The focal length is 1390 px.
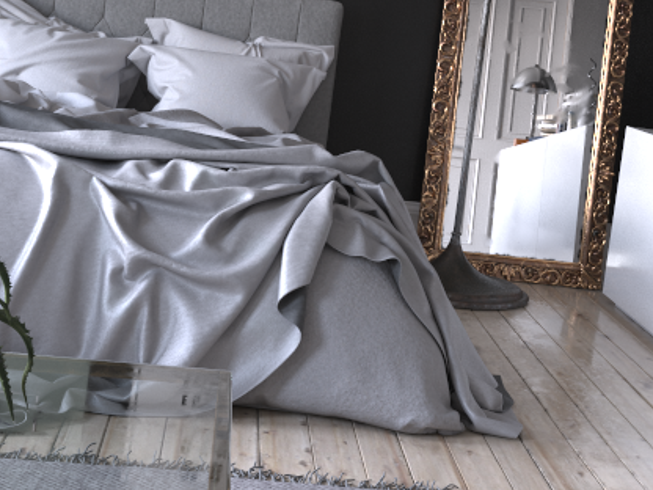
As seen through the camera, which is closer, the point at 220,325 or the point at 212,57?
the point at 220,325

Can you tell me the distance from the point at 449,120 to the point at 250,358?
2958 millimetres

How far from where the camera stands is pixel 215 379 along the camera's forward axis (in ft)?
8.48

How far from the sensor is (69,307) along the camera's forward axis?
432 cm

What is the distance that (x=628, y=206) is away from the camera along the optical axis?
652cm

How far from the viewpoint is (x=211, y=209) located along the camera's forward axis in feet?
14.6

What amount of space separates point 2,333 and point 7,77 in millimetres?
2245

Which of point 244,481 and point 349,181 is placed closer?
point 244,481

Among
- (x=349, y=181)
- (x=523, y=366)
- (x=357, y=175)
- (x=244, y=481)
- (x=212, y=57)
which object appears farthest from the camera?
(x=212, y=57)

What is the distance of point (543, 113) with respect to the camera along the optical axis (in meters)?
7.05

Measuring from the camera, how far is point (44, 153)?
14.7ft

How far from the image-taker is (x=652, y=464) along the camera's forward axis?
168 inches

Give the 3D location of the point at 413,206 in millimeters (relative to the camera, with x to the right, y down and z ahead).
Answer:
(451, -199, 7221)

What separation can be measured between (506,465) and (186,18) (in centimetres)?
345

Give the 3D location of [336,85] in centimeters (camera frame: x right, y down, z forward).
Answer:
(5, -81, 710)

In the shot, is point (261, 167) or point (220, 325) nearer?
point (220, 325)

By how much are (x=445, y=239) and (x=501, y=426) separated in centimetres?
278

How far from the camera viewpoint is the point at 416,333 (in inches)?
173

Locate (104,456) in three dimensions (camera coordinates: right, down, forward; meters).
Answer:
(-0.32, 0.31, 2.11)

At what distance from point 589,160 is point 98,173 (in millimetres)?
3330

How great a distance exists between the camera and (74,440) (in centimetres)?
217

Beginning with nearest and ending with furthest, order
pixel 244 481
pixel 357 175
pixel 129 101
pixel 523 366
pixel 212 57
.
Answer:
pixel 244 481 < pixel 357 175 < pixel 523 366 < pixel 212 57 < pixel 129 101

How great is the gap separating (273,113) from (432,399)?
2.38 meters
